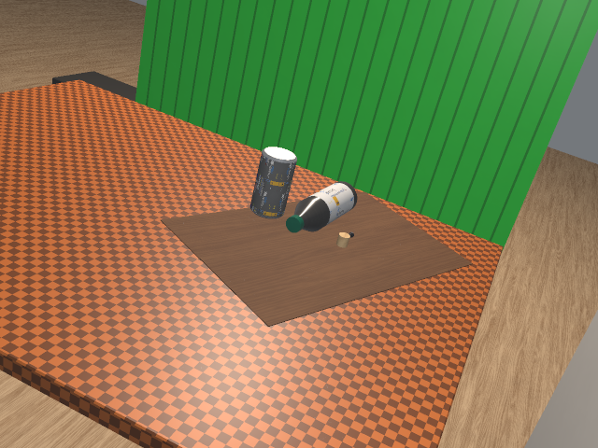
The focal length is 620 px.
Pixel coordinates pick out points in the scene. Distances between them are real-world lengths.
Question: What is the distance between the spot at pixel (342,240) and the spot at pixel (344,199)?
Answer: About 107mm.

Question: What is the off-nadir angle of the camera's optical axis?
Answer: About 64 deg.

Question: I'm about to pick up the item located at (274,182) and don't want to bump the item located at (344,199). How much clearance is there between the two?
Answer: About 24mm.

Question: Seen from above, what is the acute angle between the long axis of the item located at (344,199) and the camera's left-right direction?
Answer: About 59 deg.

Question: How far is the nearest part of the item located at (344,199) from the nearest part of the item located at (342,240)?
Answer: About 32mm.

